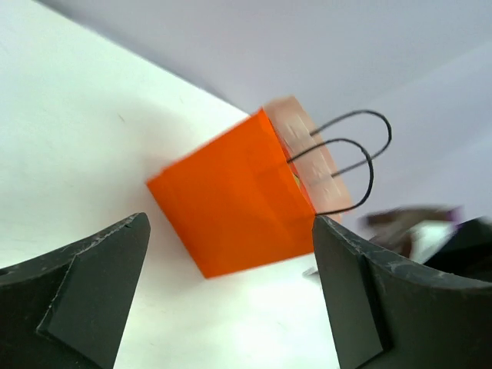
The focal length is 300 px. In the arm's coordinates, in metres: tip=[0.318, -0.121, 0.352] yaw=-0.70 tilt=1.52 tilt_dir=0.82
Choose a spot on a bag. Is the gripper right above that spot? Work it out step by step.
Bag: pixel (231, 207)
Where the gripper would land: (23, 316)
Offset right in the image ≈ 0.175 m
Offset up in the image ≈ 0.159 m
Image right, in the arm's axes = (cos(yaw), sin(yaw)) = (cos(-0.70), sin(-0.70)) = (0.765, -0.644)
Image up, in the arm's axes = (-sin(yaw), cos(yaw)) = (0.644, 0.765)
Move = offset right * image right + offset up * image up = 0.175 * (0.765, -0.644) + 0.159 * (0.644, 0.765) = (0.236, 0.009) m
Goal = tip + move = (0.318, -0.121) + (0.236, 0.009) = (0.554, -0.112) m
Distance to move = sqrt(0.236^2 + 0.009^2) = 0.236 m
Lined up (within 0.02 m)? 0.236 >= 0.02, so no
